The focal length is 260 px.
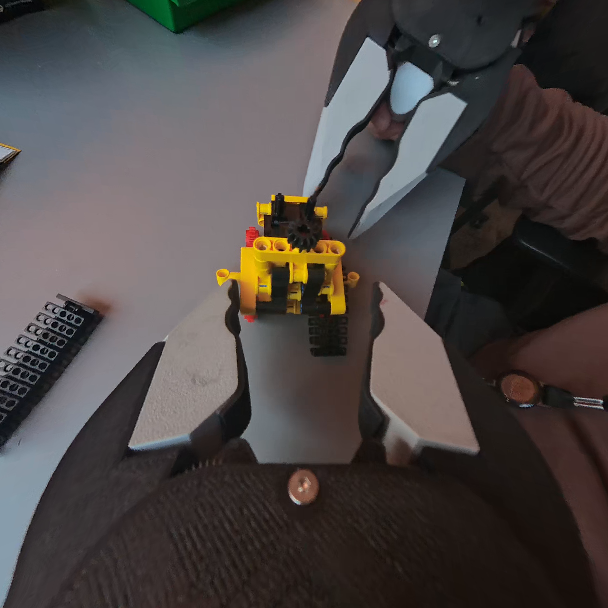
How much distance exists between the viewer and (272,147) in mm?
221

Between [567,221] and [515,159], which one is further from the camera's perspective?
[567,221]

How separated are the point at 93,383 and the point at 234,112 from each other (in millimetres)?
230

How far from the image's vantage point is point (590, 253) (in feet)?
1.075

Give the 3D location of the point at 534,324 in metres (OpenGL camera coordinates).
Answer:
(0.420, -0.037, -0.472)

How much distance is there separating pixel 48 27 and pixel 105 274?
230 millimetres

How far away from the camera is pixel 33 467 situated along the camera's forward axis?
0.123 meters

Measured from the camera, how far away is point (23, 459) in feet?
0.405

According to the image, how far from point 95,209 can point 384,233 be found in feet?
0.680

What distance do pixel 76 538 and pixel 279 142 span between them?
254 mm

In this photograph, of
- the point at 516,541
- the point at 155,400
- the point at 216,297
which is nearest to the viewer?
the point at 516,541

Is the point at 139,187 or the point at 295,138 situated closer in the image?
the point at 139,187

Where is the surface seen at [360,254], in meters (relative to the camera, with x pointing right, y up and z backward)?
(0.044, 0.039, -0.203)

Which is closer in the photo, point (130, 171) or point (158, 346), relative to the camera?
point (158, 346)

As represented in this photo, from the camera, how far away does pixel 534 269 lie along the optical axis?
0.693m

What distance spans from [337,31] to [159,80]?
0.218 metres

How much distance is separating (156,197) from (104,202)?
3.1 cm

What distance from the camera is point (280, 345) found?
167mm

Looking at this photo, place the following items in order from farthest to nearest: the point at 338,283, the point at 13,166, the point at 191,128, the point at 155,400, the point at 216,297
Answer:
the point at 191,128 > the point at 13,166 > the point at 338,283 > the point at 216,297 > the point at 155,400

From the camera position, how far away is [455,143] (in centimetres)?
16.0

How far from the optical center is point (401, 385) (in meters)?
0.074

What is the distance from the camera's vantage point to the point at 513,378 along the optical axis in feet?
0.767

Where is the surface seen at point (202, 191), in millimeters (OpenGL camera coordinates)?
(-75, 83, -193)
